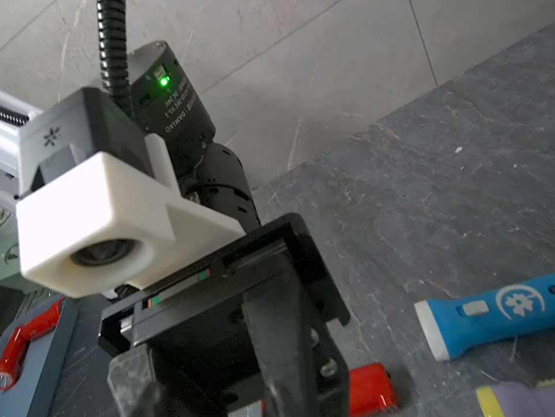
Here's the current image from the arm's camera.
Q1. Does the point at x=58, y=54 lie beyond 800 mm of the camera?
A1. No.

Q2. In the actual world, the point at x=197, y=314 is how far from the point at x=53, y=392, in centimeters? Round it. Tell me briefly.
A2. A string stretched from the point at x=197, y=314 to the point at x=53, y=392 would measure 60 cm.

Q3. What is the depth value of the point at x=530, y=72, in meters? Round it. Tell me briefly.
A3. From the viewpoint of this photo, the point at x=530, y=72 is 0.57 m away.

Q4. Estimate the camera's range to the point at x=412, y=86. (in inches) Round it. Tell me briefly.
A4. Relative to the camera, the point at x=412, y=86 sits at a depth of 28 in.

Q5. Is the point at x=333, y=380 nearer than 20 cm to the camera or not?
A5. Yes.

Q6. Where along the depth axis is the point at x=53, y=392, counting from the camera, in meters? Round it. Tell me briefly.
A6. The estimated depth of the point at x=53, y=392 from the camera is 0.59 m.

